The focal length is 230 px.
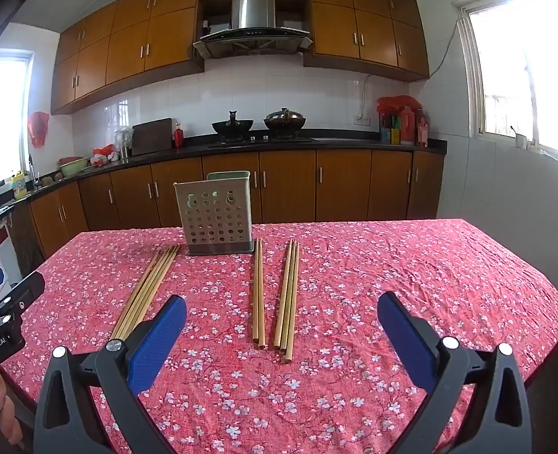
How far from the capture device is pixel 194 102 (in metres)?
1.753

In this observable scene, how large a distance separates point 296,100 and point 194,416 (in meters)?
2.146

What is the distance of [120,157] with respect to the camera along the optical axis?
175.5 cm

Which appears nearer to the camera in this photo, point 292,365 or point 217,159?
point 292,365

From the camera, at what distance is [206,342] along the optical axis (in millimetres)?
237

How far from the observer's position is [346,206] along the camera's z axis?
5.411ft

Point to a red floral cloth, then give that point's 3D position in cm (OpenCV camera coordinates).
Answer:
(394, 270), at (20.2, 7.5, 36.1)

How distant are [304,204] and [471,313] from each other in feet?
4.642

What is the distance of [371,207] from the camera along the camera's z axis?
1.669 metres

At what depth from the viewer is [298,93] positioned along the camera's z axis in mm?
1811

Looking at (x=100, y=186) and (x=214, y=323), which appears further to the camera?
(x=100, y=186)

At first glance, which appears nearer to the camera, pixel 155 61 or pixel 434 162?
pixel 155 61

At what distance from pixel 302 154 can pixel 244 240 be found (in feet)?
3.883

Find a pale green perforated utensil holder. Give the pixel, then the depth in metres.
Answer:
(216,224), 0.406 metres

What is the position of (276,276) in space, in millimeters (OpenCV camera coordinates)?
(-4, 80, 363)

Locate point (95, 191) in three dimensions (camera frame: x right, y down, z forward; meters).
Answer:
(-1.458, -0.289, 1.390)

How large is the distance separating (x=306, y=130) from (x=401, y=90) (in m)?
1.153

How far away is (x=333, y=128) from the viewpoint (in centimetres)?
195.7

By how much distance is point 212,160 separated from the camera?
143.1 centimetres
